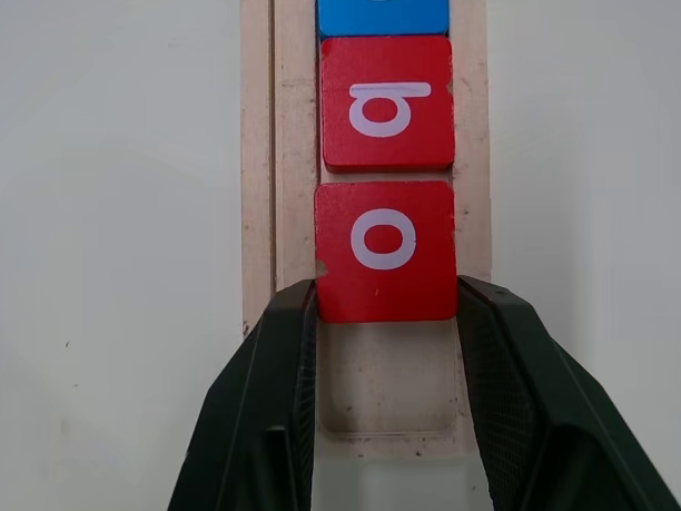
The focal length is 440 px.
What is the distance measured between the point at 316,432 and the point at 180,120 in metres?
0.09

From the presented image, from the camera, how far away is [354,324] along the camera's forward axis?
0.347ft

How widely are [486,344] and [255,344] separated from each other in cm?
4.0

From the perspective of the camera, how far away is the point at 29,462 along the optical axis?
4.80 inches

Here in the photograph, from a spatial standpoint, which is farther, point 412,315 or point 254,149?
point 254,149

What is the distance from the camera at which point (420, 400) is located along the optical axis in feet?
0.35

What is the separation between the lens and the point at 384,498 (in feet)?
0.37

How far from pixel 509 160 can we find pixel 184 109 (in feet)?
0.29

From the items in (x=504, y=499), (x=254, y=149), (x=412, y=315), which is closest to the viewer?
(x=504, y=499)

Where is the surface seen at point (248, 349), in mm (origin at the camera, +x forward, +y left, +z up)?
(71, 15, -15)

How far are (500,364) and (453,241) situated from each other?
3.0cm

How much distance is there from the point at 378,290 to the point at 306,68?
0.06 metres

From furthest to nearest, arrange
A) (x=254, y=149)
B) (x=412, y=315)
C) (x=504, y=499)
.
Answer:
(x=254, y=149)
(x=412, y=315)
(x=504, y=499)

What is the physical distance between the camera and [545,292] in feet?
0.38

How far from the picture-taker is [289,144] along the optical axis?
0.11 meters

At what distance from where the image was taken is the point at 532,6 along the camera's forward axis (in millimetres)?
114

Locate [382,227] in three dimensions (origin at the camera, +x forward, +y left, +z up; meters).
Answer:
(0.093, -0.009, 0.006)

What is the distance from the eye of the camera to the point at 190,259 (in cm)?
11.6

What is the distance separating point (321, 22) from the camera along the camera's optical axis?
0.328 ft

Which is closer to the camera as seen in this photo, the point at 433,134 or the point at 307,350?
the point at 307,350

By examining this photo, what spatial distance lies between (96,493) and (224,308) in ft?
0.21

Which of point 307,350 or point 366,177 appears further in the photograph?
point 366,177

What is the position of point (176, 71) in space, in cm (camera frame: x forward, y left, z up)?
(11.6, 4.4, 4.9)
